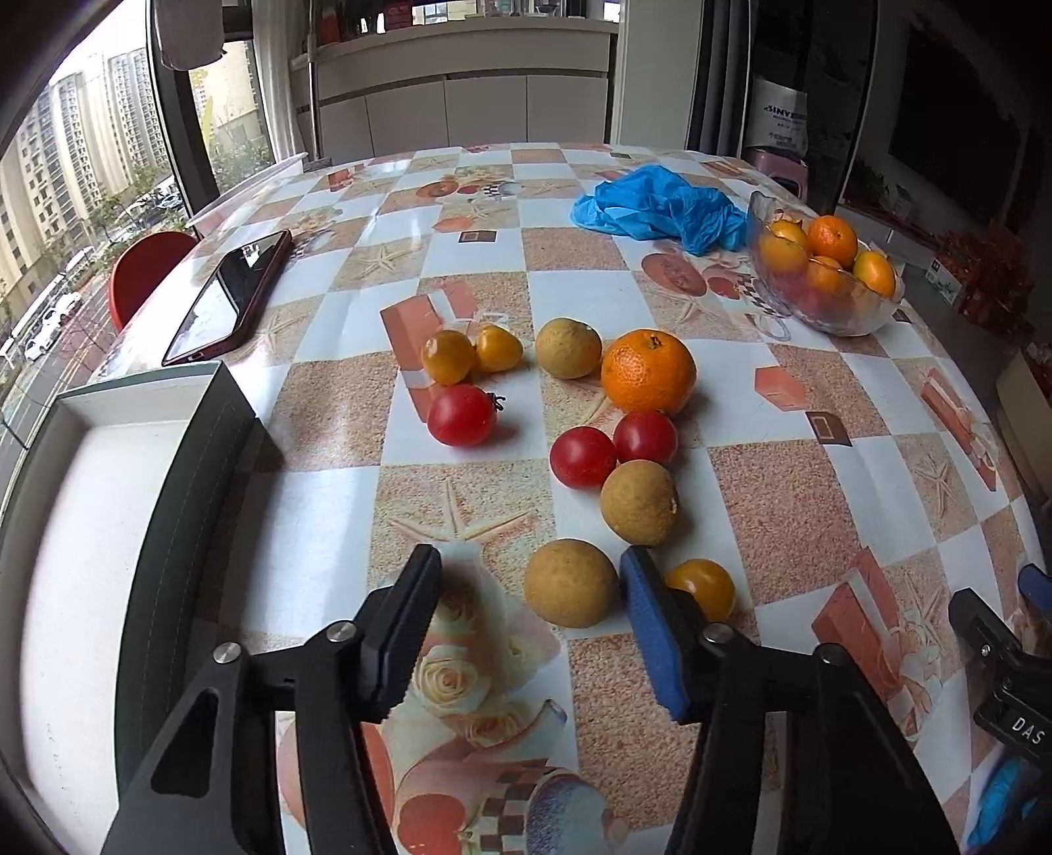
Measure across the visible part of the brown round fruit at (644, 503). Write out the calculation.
Actual span ≈ 2.4 cm
Edges: (600, 503), (677, 503)
Apparent span = 677 - 600 = 77 px
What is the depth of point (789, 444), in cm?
15.7
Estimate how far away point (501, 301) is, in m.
0.212
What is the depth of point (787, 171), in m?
1.104
